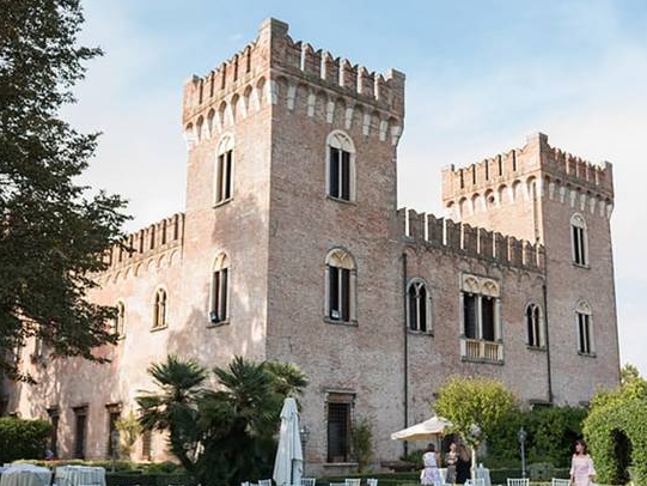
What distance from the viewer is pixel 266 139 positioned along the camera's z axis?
22.8 metres

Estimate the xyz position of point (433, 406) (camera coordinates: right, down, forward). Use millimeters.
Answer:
(3490, 5170, 24613)

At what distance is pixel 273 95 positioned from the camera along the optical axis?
75.4 feet

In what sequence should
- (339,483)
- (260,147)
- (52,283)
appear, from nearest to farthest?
(52,283)
(339,483)
(260,147)

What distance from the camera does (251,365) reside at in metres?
18.4

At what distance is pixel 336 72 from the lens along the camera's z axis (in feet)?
80.8

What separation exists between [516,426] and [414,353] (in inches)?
161

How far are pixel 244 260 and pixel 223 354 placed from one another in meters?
2.74

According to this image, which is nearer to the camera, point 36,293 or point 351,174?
point 36,293

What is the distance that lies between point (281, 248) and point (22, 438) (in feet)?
49.1

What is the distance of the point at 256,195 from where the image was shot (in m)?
22.6

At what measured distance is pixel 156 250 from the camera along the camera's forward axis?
26857mm

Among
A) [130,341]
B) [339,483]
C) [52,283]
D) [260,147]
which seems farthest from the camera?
[130,341]

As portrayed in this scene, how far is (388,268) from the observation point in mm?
24812

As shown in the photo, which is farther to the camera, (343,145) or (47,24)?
(343,145)

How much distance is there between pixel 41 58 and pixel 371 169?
13560mm

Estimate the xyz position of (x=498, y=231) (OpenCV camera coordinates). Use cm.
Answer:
(693, -45, 3089)

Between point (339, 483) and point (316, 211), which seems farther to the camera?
point (316, 211)

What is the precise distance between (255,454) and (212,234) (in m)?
8.47

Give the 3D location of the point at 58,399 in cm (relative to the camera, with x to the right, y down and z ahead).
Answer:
(-1025, 607, 3111)

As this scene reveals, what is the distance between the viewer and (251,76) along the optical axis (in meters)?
23.5

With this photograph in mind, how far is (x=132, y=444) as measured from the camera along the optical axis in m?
25.2

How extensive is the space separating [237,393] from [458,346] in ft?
35.5
